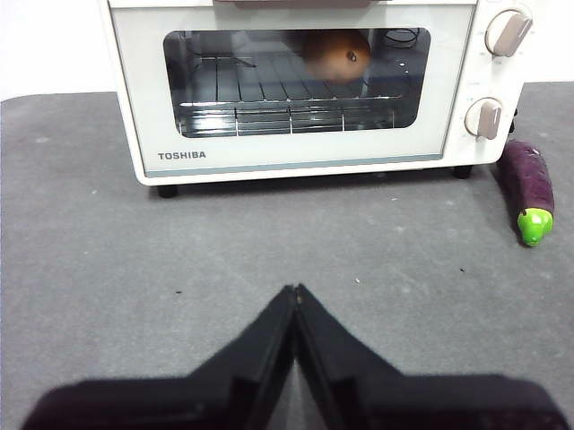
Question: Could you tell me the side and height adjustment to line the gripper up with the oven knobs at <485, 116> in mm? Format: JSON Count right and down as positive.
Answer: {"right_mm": 177, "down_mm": -24}

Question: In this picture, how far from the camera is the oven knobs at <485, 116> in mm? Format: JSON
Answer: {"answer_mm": 381}

